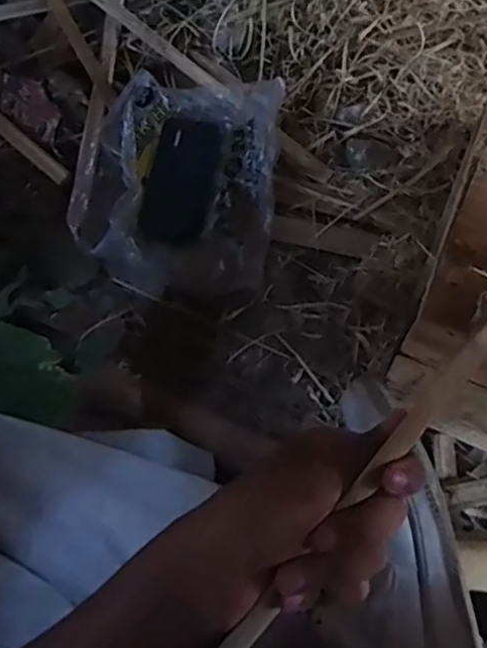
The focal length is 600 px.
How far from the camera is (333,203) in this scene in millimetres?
740

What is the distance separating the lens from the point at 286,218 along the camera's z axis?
0.75m

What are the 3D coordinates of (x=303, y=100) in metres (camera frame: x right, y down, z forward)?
(0.085, -0.320, 0.808)

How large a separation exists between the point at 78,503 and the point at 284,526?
26.0 centimetres

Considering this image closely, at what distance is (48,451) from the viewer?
0.55 metres

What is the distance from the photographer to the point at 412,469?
0.33m

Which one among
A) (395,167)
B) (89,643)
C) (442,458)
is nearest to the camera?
(89,643)

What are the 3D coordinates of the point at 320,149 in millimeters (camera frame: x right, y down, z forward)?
(103, -237, 776)

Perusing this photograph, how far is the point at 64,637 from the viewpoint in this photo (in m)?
0.39

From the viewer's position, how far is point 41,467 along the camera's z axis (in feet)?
1.78

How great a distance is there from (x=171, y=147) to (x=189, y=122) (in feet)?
0.14

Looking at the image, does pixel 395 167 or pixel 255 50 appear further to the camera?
pixel 255 50

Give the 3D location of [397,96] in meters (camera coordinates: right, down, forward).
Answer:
(0.209, -0.310, 0.755)

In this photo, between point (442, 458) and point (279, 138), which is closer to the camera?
point (442, 458)

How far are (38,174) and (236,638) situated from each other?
67.1 centimetres

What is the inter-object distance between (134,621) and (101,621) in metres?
0.02

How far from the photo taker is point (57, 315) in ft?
2.52

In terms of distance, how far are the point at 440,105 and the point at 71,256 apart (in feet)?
1.68

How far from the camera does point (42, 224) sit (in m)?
0.80

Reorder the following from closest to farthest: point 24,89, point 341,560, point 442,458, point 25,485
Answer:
point 341,560 < point 25,485 < point 442,458 < point 24,89

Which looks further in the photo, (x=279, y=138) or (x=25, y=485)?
(x=279, y=138)

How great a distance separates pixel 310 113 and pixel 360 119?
2.77 inches

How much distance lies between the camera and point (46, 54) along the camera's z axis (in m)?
0.86
